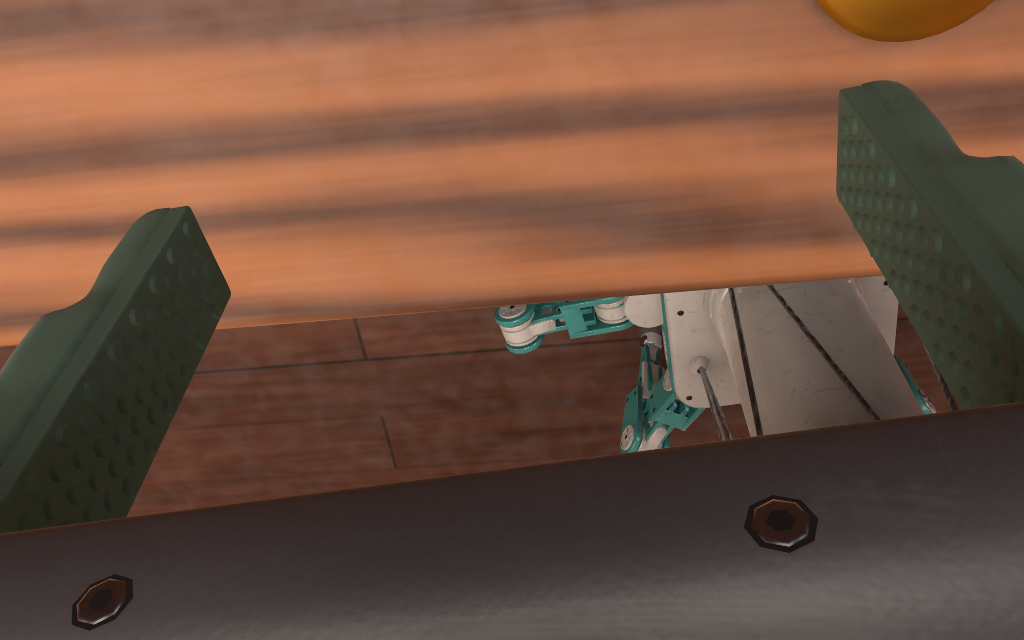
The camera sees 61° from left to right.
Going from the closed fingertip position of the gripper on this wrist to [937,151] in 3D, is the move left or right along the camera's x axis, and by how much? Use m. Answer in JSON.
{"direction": "right", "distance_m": 0.058}

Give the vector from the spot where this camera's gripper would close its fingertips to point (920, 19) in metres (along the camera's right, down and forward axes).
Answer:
(0.180, -0.111, 0.228)

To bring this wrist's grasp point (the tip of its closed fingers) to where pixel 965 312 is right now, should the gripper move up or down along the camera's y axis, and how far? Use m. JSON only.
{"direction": "down", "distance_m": 0.020}

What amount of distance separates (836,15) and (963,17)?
0.181 feet

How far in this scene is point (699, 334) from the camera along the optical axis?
113.1 centimetres

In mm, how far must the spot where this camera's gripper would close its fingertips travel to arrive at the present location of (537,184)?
293

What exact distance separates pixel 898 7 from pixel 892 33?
0.037ft

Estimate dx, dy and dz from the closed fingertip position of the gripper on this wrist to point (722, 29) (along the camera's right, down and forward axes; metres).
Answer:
(0.096, -0.111, 0.240)

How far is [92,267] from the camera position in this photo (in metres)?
0.476

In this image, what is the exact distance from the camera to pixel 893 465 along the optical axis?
61 millimetres

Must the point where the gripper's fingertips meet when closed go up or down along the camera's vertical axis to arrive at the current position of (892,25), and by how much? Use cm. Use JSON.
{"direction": "up", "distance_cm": 10.9}

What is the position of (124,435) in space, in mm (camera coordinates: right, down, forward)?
(-55, 16, 122)

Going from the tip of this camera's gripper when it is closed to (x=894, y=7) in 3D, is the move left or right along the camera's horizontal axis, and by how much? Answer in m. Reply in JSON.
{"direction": "right", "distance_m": 0.167}

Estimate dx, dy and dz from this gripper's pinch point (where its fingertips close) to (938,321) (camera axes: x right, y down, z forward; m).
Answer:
(0.054, 0.021, -0.043)

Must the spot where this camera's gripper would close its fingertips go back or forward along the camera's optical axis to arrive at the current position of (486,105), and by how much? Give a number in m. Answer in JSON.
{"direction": "forward", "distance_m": 0.264}

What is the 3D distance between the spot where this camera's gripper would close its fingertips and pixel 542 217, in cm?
30.3

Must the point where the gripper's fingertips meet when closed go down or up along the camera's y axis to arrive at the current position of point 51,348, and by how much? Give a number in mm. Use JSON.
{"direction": "down", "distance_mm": 25}

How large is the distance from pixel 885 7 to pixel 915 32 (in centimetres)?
1.9

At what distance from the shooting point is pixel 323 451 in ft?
5.493

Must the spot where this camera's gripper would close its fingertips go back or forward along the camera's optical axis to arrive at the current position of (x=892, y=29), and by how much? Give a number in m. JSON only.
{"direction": "forward", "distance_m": 0.231}
